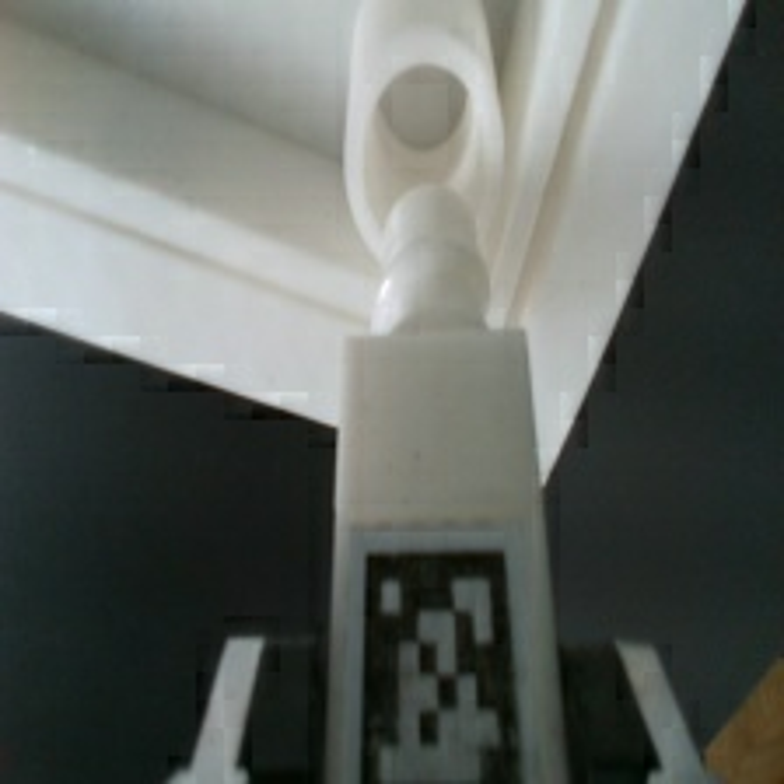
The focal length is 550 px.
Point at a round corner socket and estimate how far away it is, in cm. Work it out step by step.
Location: (397, 43)
Opposite edges: (348, 131), (502, 131)
Size in pixels = 502 - 348 = 154 px
Actual size ~ 3.2 cm
Distance from the camera = focal length * actual size / size in pixels = 550 * 3.2 / 154 = 11.4 cm
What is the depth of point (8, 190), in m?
0.12
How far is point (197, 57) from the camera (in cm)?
13.4
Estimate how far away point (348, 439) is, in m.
0.08
